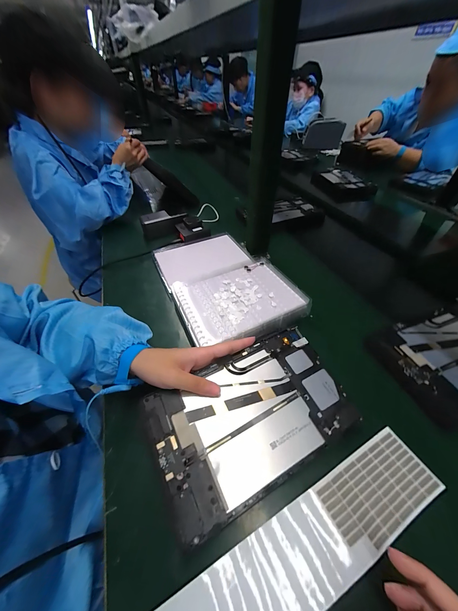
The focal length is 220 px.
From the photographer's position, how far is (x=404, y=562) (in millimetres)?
179

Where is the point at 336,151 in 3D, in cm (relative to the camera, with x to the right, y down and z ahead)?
(62.1, -88.6, 128.1)

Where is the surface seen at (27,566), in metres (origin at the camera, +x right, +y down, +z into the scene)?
(-0.158, 0.205, 0.175)

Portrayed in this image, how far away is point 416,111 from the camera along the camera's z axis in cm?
103.6

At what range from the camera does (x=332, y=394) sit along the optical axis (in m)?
0.292

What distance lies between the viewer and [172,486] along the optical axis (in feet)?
0.745

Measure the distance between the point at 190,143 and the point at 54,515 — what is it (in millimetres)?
1736

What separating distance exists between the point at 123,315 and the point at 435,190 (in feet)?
3.606

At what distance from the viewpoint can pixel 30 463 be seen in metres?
0.218

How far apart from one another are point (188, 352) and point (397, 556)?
259 mm

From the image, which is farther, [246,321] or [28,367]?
[246,321]

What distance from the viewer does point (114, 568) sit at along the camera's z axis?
21.0 cm

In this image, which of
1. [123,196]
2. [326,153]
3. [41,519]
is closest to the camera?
[41,519]

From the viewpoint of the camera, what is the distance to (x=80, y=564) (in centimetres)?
22.4

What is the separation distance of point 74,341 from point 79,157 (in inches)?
26.94

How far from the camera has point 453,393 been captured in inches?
12.12

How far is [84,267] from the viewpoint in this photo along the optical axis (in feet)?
2.737

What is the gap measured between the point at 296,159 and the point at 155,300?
114.1 cm

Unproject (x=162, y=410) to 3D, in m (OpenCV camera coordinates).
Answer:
(-0.079, 0.126, 0.267)

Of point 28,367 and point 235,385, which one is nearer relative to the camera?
point 28,367

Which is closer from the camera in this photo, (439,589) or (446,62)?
(439,589)

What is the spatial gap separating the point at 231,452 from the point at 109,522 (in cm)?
14.2

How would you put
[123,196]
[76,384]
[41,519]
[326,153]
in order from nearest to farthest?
[41,519] → [76,384] → [123,196] → [326,153]
